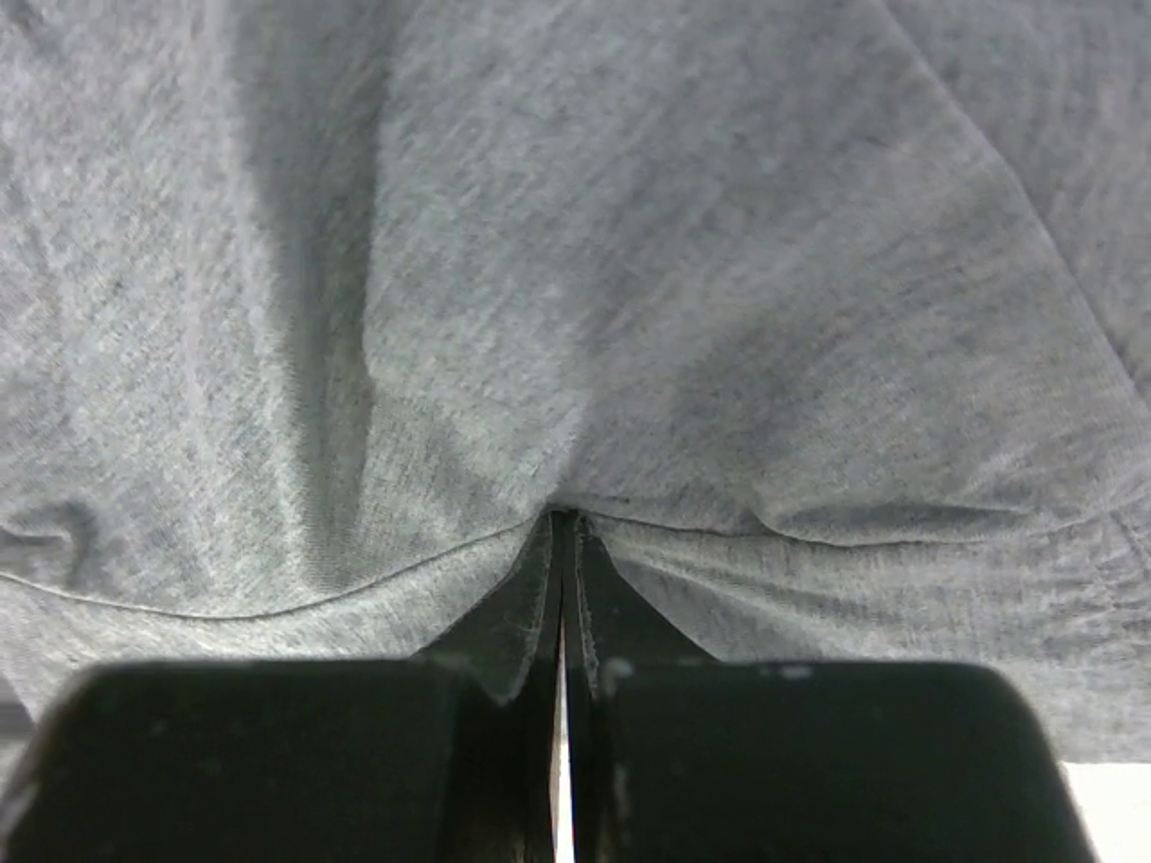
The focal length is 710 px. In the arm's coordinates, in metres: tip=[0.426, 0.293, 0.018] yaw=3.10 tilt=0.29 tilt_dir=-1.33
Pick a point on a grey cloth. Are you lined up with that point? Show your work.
Grey cloth: pixel (768, 283)
Where the gripper would land: (563, 530)
Gap right in the image ≈ 0.036 m
Gap up in the image ≈ 0.056 m
Image right, in the arm's axes = (cos(yaw), sin(yaw)) = (cos(3.10), sin(3.10)) = (-0.999, 0.042)
Image up, in the arm's axes = (-sin(yaw), cos(yaw)) = (-0.042, -0.999)
Move = gap right · image right + gap up · image up = 0.036 · (-0.999, 0.042) + 0.056 · (-0.042, -0.999) = (-0.038, -0.054) m
Target = tip + move = (0.426, 0.293) + (-0.038, -0.054) = (0.388, 0.239) m
Length of the move = √((-0.038)² + (-0.054)²) = 0.066 m
Lined up (within 0.02 m)? 0.066 ≥ 0.02, so no
